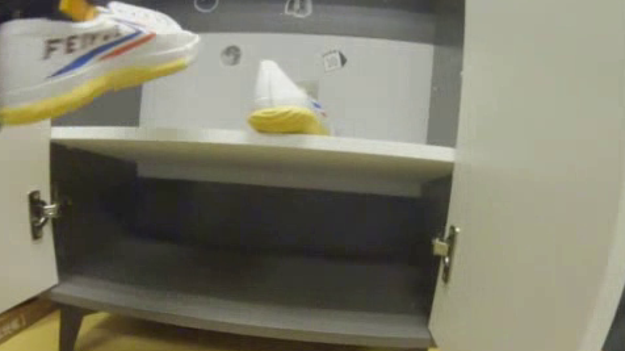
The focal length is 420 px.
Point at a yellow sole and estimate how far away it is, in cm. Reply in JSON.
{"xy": [275, 118], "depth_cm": 33.3}
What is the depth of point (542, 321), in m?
0.180
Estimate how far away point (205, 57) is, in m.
0.558
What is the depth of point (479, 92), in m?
0.287
